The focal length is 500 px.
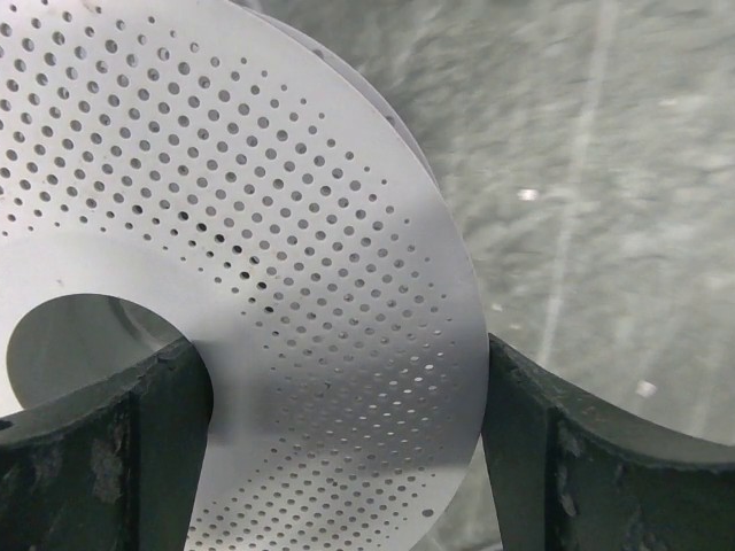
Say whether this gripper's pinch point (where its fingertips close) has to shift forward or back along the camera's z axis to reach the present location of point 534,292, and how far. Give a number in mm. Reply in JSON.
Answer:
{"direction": "forward", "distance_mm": 150}

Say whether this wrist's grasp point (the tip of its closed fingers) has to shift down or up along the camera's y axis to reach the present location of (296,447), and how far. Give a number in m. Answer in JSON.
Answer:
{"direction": "down", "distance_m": 0.027}

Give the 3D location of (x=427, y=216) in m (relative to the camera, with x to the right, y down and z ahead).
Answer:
(0.013, -0.013, 0.106)

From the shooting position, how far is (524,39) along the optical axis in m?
0.264

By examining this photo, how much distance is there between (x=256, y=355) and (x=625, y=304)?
0.881ft

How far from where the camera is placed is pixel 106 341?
12.5cm

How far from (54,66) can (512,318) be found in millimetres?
263

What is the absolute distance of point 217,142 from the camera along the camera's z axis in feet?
0.329

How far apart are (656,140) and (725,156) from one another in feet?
0.160

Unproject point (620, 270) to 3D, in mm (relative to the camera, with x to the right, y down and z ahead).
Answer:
(157, -3, 304)

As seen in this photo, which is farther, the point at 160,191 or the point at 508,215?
the point at 508,215

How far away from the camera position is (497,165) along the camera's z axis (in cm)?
27.8

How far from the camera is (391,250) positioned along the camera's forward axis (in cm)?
10.9

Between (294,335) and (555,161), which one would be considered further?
(555,161)

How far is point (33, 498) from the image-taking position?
0.207 ft

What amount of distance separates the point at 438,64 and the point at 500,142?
0.054m

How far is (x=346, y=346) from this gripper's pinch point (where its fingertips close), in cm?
3.1

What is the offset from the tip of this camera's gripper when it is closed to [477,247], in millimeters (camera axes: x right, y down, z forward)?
(69, -35, 138)

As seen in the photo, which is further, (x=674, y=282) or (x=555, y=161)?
(x=674, y=282)

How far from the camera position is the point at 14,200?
0.344 feet

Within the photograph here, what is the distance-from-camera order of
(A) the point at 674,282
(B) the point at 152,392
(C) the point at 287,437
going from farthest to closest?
(A) the point at 674,282 > (C) the point at 287,437 > (B) the point at 152,392

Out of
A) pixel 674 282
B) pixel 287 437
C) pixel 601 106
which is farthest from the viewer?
pixel 674 282

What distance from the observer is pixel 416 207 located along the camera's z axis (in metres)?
0.105

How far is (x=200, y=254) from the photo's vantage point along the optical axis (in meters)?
0.110

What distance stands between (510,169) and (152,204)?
0.721 ft

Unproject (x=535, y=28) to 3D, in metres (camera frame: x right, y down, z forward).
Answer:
(0.090, -0.132, 0.263)

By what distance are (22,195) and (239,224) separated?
4.6 cm
